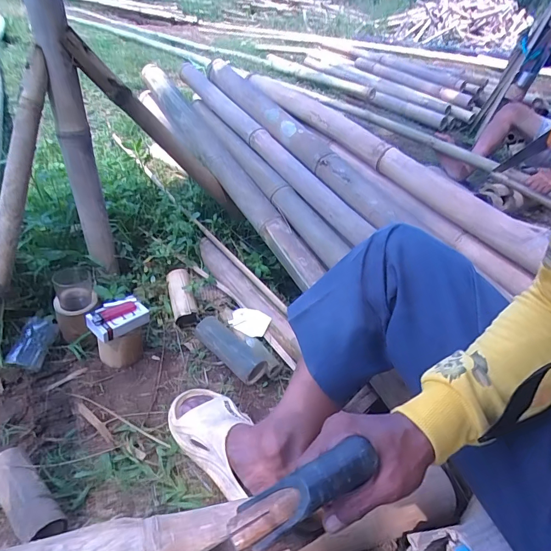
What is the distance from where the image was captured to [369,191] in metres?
0.784

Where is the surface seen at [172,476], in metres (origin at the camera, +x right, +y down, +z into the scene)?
(-0.164, 0.320, 0.593)

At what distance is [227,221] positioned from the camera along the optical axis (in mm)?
1014

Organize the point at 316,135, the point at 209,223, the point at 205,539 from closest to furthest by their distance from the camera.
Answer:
the point at 205,539 < the point at 316,135 < the point at 209,223

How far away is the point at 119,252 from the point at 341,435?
71.5 cm

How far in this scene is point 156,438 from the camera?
63.6 centimetres

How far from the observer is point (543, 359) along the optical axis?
0.327 metres

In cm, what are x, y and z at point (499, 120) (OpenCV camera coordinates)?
(94.9, -65.8, 157.8)

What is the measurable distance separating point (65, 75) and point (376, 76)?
6.091 feet

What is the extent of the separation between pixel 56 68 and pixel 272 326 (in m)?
0.622

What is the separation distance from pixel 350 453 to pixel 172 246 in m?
0.741

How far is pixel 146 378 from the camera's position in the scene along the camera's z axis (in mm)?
741

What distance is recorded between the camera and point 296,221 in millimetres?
832

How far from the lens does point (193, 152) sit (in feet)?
3.070

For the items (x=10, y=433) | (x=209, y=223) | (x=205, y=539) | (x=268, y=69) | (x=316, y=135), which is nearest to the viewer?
(x=205, y=539)

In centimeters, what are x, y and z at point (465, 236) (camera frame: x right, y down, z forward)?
(35.7, -7.4, 70.0)

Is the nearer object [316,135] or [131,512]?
[131,512]

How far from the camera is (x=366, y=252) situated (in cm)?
52.3

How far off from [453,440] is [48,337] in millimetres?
738

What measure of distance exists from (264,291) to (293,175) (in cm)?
27.8

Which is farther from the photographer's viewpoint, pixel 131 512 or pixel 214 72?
pixel 214 72

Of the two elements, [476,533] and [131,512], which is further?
[131,512]

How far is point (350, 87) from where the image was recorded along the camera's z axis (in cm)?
209.8
